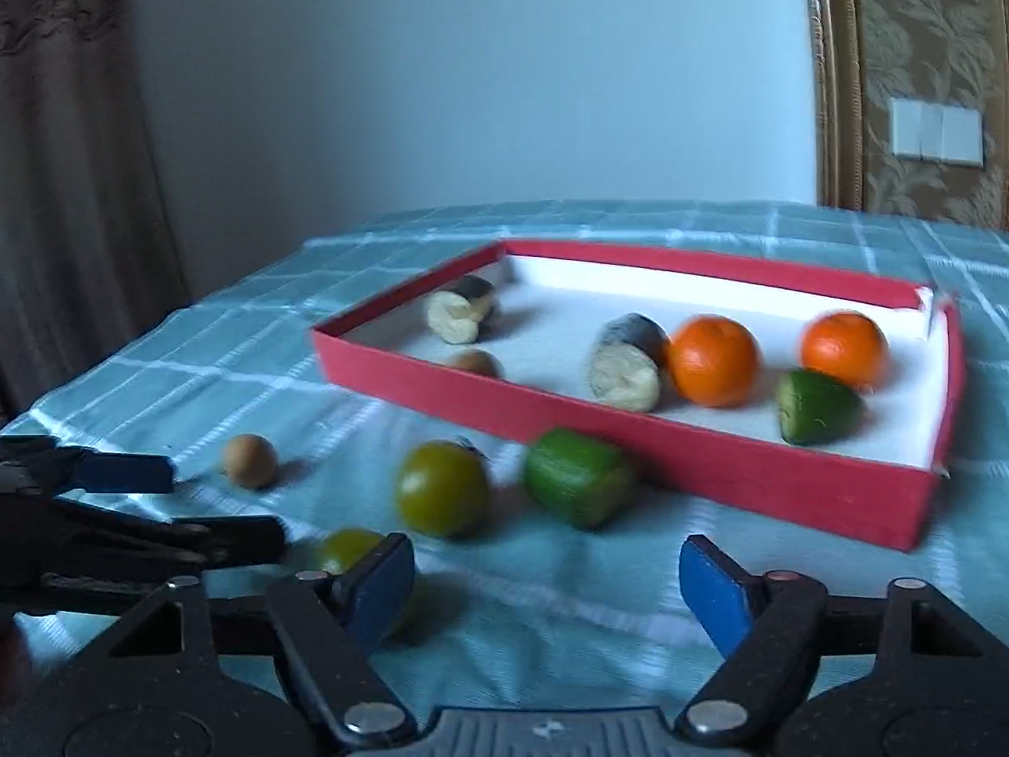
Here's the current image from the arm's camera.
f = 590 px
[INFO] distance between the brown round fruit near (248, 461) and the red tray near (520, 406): 127 millimeters
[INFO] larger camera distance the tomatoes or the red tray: the red tray
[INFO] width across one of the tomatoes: 35 millimeters
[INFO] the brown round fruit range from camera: 241 millimeters
